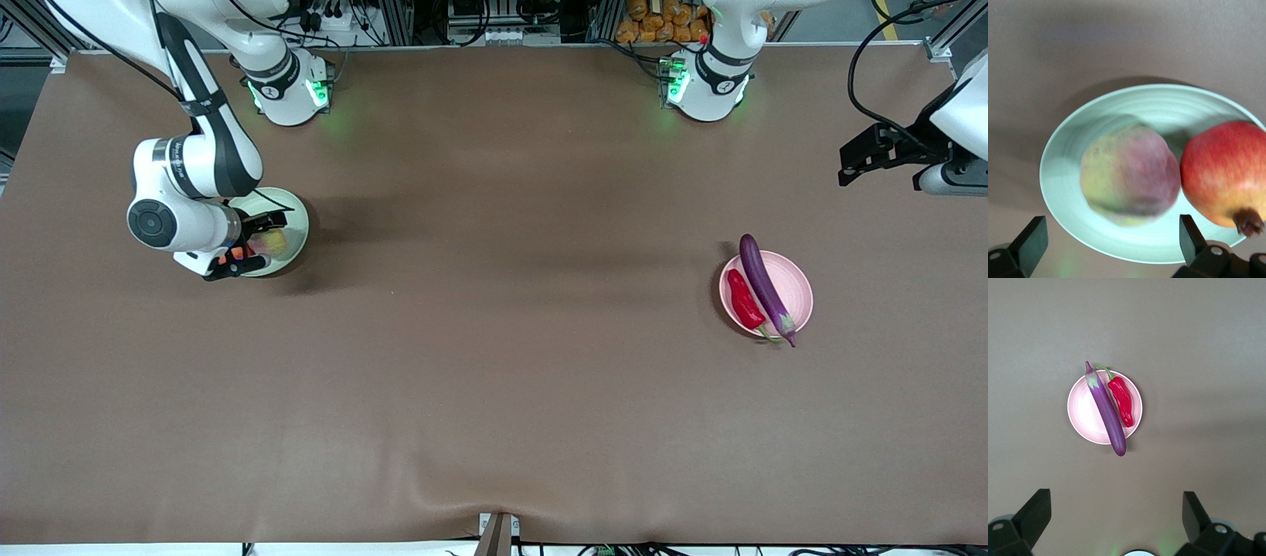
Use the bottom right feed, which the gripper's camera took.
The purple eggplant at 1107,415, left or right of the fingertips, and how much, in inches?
From here, 2.0 inches to the left.
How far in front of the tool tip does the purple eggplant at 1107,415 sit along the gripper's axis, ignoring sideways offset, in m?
The purple eggplant at 1107,415: 0.399 meters.
